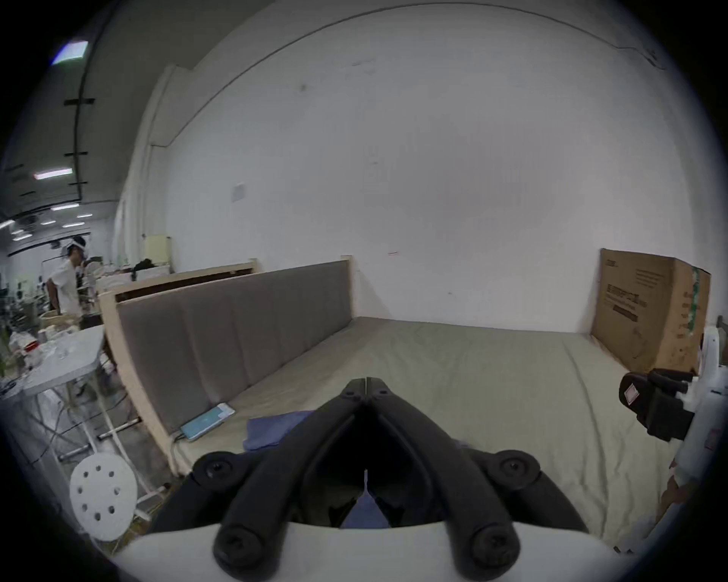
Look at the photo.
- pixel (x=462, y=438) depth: 393 mm
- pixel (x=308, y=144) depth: 1261 mm
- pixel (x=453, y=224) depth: 1043 mm
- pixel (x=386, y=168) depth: 1111 mm
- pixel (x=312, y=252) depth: 1416 mm
